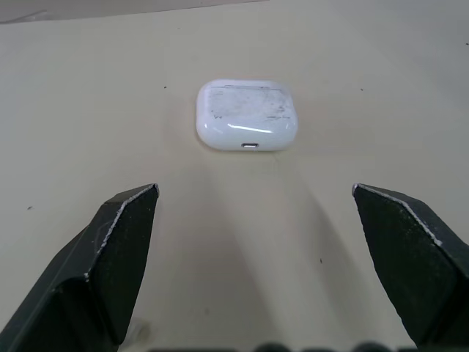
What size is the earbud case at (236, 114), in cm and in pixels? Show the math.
True span: about 5.1 cm
Edge pixels: (195, 114), (296, 116)
Apparent span = sqrt((296 - 195)^2 + (116 - 114)^2) = 101 px
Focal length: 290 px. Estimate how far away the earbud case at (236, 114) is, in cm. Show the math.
Depth = focal length * true span / apparent span = 290 * 5.1 / 101 = 14.6 cm
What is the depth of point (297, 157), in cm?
14.6
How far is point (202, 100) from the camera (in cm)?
14.9
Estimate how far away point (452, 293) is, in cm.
5.9
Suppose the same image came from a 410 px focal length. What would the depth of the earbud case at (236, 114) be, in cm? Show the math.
Depth = focal length * true span / apparent span = 410 * 5.1 / 101 = 20.7 cm
